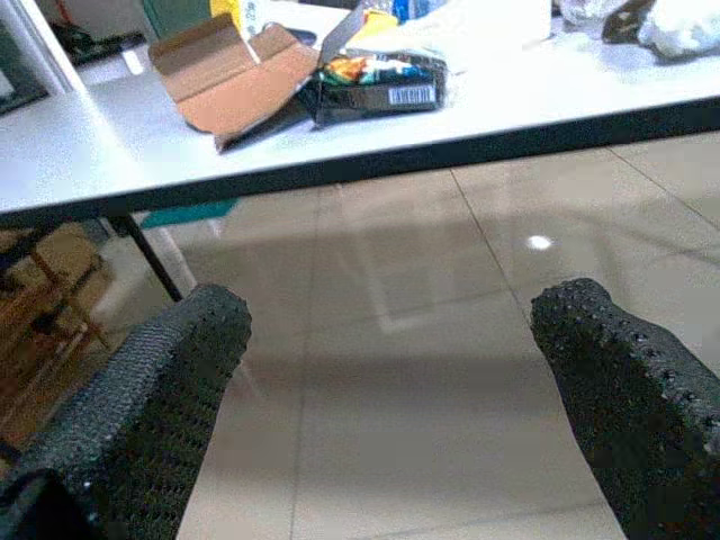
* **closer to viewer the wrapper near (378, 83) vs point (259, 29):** the wrapper near (378, 83)
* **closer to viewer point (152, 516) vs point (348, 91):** point (152, 516)
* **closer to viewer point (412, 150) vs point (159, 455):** point (159, 455)
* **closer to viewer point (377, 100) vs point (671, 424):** point (671, 424)
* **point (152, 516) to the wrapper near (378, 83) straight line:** 28.2 centimetres
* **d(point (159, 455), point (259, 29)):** 53.7 centimetres
